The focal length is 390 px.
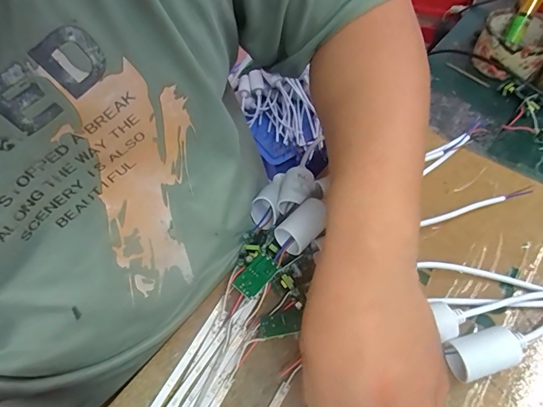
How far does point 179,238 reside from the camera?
0.958 ft

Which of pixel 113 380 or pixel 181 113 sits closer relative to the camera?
pixel 181 113

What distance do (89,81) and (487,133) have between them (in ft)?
1.264

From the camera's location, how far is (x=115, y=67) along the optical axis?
216 millimetres

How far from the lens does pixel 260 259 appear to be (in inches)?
12.32

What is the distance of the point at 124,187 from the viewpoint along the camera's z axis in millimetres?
264

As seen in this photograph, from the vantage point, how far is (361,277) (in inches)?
8.87

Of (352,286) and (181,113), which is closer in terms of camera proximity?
(352,286)

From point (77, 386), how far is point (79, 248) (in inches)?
5.03

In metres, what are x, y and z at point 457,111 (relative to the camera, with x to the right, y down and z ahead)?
(0.214, -0.106, 0.453)

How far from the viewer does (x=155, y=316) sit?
29.0cm

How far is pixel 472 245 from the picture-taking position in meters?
0.341

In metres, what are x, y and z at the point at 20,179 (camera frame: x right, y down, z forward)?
(-0.143, -0.014, 0.225)

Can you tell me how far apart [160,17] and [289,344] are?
238 mm

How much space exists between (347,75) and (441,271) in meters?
0.175

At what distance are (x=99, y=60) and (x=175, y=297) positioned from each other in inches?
6.72

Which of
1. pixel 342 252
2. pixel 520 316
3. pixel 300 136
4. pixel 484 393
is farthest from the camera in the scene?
pixel 300 136

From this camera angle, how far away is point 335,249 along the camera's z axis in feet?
0.783

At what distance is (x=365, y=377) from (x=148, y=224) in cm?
17.5

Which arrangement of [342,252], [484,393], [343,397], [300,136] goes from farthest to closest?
[300,136] → [484,393] → [342,252] → [343,397]

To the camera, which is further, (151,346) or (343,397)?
(151,346)

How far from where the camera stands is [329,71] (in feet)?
0.975

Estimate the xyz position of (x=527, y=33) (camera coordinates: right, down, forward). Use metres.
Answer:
(0.316, -0.210, 0.487)
